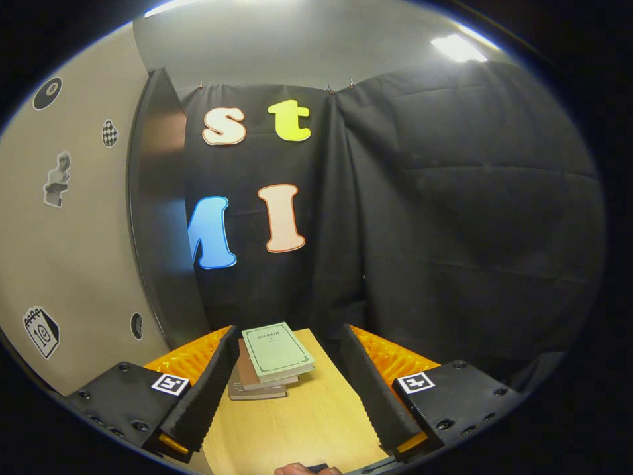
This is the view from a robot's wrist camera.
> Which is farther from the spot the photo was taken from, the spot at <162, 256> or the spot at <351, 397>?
The spot at <351, 397>.
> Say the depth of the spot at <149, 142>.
About 9.8 inches.
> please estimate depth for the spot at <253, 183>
About 30.1 inches.
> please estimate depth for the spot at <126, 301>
About 7.4 inches.
